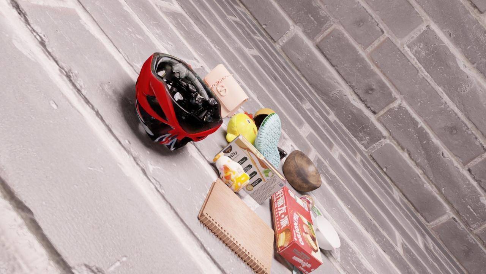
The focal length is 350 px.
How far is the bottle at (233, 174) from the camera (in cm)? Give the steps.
Opposite edges: (215, 156), (245, 186)
Real size ≈ 11.1 cm
Size in pixels = √((245 − 215)² + (186 − 156)²) = 42 px
Depth = focal length × real size ÷ size in pixels = 350 × 11.1 ÷ 42 = 92.5 cm
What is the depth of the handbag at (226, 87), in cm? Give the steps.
Opposite edges: (209, 72), (236, 111)
Real size ≈ 16.9 cm
Size in pixels = √((236 − 209)² + (111 − 72)²) = 47 px
Depth = focal length × real size ÷ size in pixels = 350 × 16.9 ÷ 47 = 125.9 cm
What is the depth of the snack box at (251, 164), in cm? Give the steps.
Opposite edges: (226, 145), (273, 193)
Real size ≈ 18.6 cm
Size in pixels = √((273 − 226)² + (193 − 145)²) = 67 px
Depth = focal length × real size ÷ size in pixels = 350 × 18.6 ÷ 67 = 97.2 cm
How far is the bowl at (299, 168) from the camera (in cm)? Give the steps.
Opposite edges: (288, 155), (315, 189)
Real size ≈ 16.3 cm
Size in pixels = √((315 − 288)² + (189 − 155)²) = 43 px
Depth = focal length × real size ÷ size in pixels = 350 × 16.3 ÷ 43 = 132.7 cm
